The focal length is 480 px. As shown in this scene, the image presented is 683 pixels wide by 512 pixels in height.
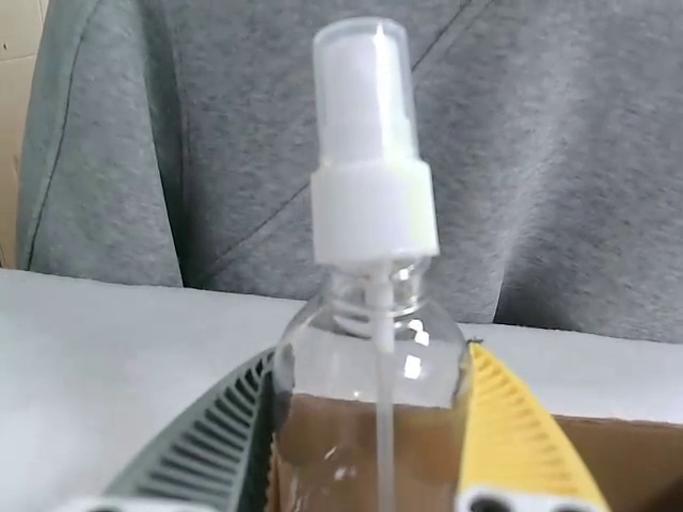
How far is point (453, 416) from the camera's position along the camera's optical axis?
99mm

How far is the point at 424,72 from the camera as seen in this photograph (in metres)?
0.235

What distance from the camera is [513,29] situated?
0.220m

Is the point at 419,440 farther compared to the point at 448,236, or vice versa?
the point at 448,236

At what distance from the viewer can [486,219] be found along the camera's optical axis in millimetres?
277

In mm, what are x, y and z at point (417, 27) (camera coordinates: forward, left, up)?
(223, -35, 108)

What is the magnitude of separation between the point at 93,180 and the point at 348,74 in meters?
0.230

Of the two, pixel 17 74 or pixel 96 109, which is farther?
pixel 17 74

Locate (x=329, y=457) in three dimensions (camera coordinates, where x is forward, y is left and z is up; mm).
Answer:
(101, 3, -41)

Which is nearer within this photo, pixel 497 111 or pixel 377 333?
pixel 377 333

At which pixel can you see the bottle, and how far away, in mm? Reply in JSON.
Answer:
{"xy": [332, 421], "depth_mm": 100}

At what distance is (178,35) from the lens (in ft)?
0.812

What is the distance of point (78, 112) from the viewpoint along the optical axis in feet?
0.873

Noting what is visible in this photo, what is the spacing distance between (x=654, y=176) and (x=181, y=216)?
0.277 m

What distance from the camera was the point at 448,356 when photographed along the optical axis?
102 millimetres

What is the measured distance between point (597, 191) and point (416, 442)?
9.19 inches

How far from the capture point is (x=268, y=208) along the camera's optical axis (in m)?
0.284

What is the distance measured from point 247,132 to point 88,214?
107 mm
